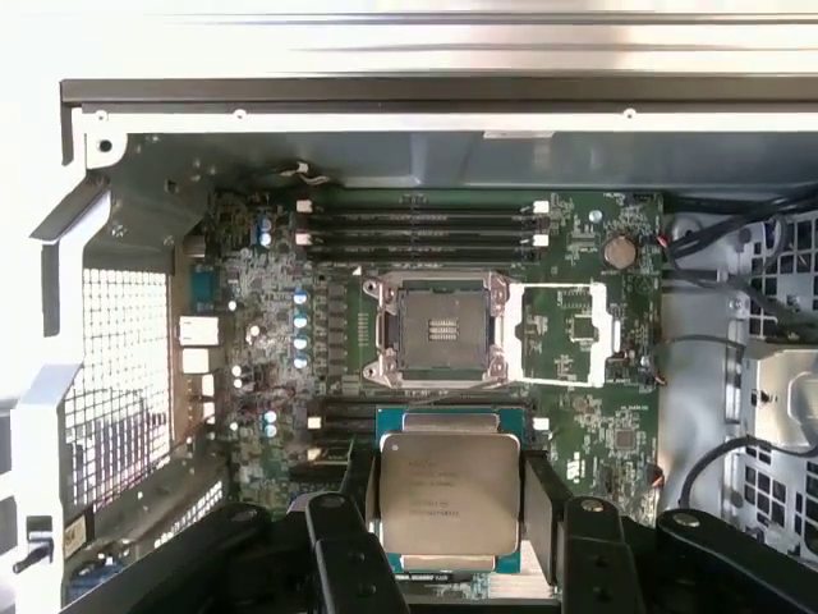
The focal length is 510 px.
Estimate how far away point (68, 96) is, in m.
0.178
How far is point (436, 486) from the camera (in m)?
0.154
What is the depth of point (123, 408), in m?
0.250
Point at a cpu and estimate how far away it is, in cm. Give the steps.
Position in the image: (450, 490)
Edge pixels: (445, 408), (445, 571)
Size in pixels = 571 − 408 = 163 px
Actual size ≈ 5.0 cm
Depth = focal length × actual size / size in pixels = 510 × 5.0 / 163 = 15.6 cm
